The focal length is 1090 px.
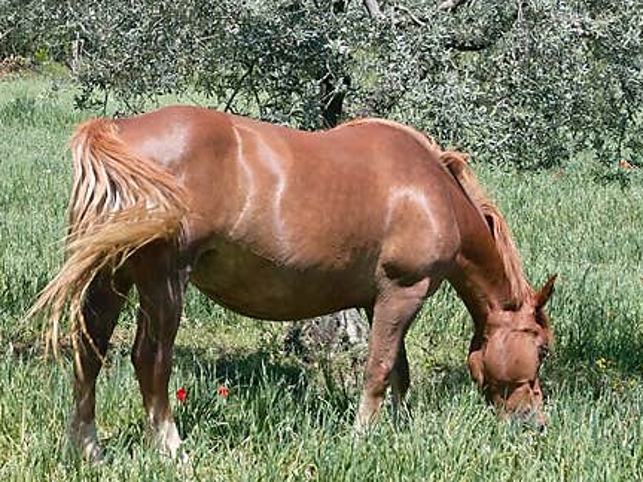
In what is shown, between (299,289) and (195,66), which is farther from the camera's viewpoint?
(195,66)

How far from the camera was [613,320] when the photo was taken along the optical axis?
990 centimetres

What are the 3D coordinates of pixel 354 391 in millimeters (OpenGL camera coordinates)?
(227, -1053, -7719)

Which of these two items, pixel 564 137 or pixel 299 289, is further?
pixel 564 137

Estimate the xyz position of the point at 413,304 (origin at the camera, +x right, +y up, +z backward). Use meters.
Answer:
(0.53, -0.37, -6.48)

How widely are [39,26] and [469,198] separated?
3.84 m

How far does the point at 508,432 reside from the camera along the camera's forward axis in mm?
6295

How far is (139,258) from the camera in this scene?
5554 mm

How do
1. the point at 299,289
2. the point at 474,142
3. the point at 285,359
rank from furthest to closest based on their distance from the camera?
the point at 285,359
the point at 474,142
the point at 299,289

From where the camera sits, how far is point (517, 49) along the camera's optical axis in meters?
7.33

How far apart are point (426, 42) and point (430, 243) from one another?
1.55 meters

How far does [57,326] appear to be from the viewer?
16.5 feet

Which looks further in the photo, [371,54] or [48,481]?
[371,54]

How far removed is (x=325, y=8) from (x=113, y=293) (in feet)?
9.37

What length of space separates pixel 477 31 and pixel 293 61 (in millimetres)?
1298

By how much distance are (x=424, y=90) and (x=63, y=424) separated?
319cm

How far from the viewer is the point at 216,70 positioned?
849 centimetres

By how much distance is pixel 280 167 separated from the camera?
19.6 feet

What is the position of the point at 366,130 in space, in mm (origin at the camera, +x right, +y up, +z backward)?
(262, 653, -6513)

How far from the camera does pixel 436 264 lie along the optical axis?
21.2 feet

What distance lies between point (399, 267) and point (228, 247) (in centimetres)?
107

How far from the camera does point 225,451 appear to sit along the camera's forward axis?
5691 mm

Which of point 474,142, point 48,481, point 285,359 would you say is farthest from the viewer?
point 285,359
